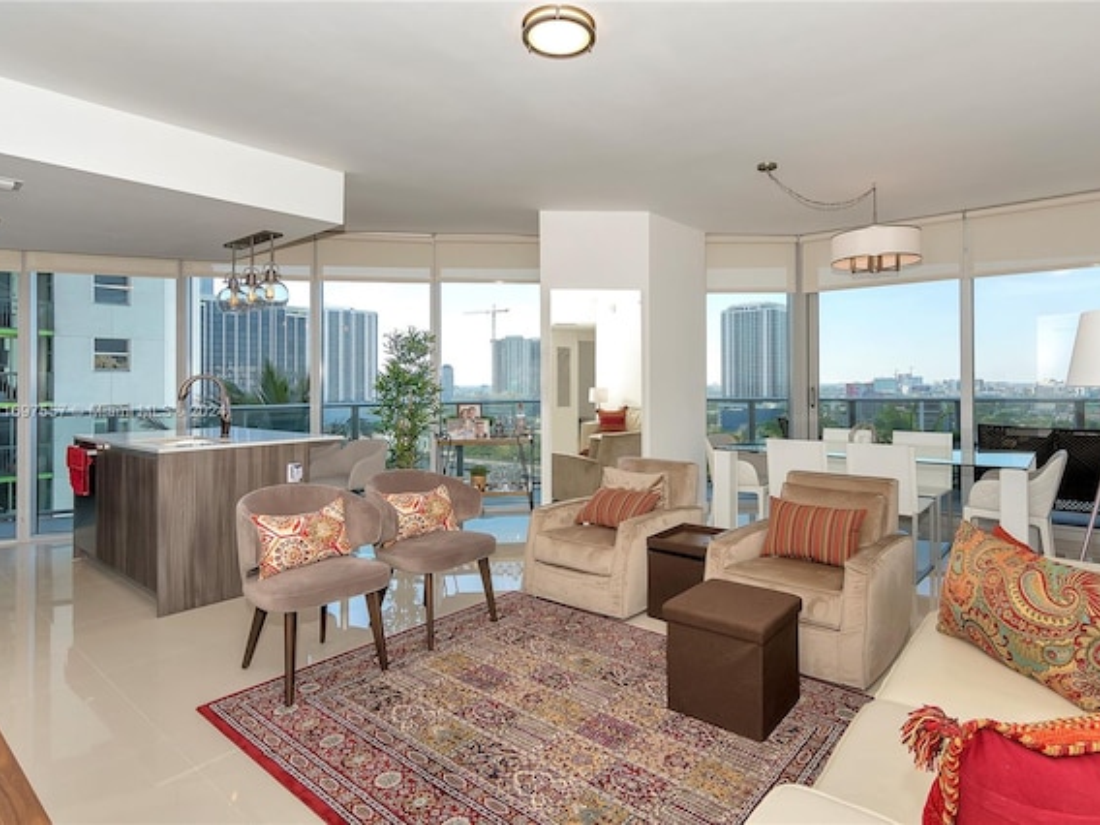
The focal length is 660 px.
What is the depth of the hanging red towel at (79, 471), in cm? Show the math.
Edges: (81, 445), (75, 496)
Physical size ≈ 36.6 cm
Apparent size = √((81 − 75)² + (496 − 445)²) = 51 px
Depth = focal length × physical size / apparent size = 660 × 36.6 / 51 = 473.6 cm
